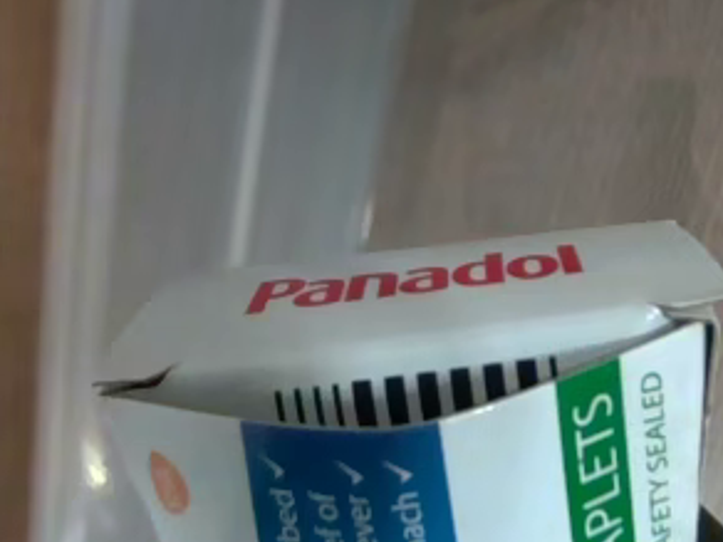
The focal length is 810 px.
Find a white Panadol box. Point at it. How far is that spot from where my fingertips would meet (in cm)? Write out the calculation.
Where the fingertips would meet: pixel (459, 520), depth ~ 9.5 cm
White Panadol box: pixel (409, 421), depth ~ 6.2 cm
Forward = object depth - fingertip depth = 6.2 - 9.5 = -3.3 cm
Right of the fingertips ~ -0.3 cm
Down from the fingertips ~ -1.9 cm
Distance = sqrt(forward**2 + right**2 + down**2) = sqrt((-3.3)**2 + (-0.3)**2 + (-1.9)**2) = 3.8 cm
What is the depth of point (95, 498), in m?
0.221
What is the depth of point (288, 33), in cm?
17.5
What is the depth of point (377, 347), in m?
0.062
